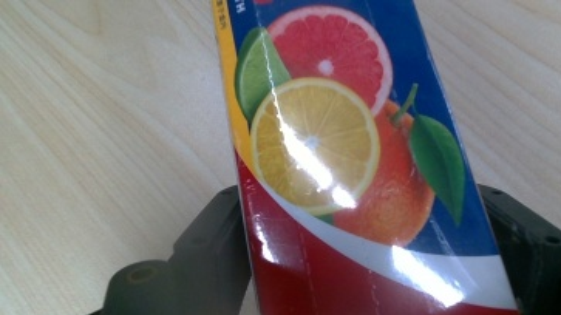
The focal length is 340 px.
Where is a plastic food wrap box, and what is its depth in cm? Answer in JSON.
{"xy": [385, 294], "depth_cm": 5.5}
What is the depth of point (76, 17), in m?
0.15
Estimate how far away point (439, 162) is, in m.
0.06
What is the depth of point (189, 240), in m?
0.07
